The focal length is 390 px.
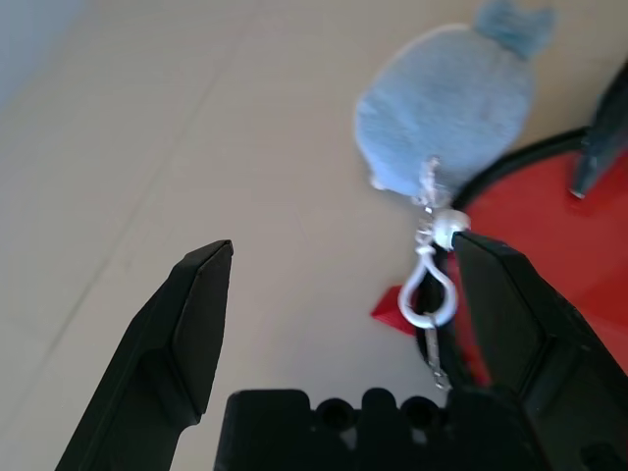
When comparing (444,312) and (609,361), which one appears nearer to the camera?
(609,361)

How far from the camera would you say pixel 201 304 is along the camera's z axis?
9.5cm

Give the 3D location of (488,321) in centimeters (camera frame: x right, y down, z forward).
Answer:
(4.4, 2.1, 9.7)

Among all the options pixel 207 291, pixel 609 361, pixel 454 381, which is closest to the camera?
pixel 609 361

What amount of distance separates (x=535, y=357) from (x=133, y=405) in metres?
0.076

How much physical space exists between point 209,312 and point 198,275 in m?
0.012

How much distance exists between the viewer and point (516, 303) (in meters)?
0.083

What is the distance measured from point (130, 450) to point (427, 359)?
5.45 inches

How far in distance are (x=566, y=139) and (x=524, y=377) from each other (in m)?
0.176

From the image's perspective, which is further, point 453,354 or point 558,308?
point 453,354

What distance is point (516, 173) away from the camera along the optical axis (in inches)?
8.23

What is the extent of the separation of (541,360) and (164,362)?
7.3 centimetres

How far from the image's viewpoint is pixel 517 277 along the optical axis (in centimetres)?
8.8

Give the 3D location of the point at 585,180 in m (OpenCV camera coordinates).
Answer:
(0.128, -0.027, 0.182)

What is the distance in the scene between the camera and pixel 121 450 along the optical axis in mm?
64

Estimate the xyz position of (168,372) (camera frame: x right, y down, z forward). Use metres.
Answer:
(-0.029, 0.027, 0.077)

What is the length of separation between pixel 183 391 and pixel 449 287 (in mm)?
136

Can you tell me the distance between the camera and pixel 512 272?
0.293ft

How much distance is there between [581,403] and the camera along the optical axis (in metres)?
0.068

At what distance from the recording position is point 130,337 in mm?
77

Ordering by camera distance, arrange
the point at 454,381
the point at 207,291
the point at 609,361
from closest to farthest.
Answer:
the point at 609,361, the point at 207,291, the point at 454,381

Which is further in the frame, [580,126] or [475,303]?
[580,126]

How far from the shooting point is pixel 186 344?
0.083 meters
